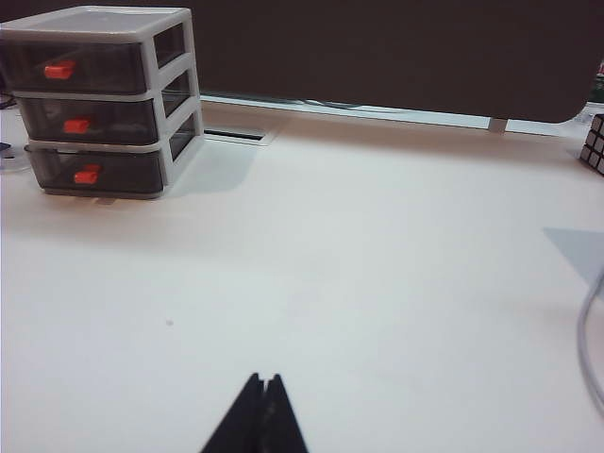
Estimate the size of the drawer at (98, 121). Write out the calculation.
True size ≈ 12.6 cm
Edges: (23, 121), (155, 122)
Apparent size = √((155 − 23)² + (122 − 121)²) = 132 px
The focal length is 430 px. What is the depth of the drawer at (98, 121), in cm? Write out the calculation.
Distance from the camera = focal length × true size / apparent size = 430 × 12.6 / 132 = 41.0 cm
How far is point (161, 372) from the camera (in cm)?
26.5
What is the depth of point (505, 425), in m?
0.243
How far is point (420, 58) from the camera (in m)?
0.597
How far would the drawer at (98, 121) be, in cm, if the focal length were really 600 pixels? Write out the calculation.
Distance from the camera = focal length × true size / apparent size = 600 × 12.6 / 132 = 57.3 cm
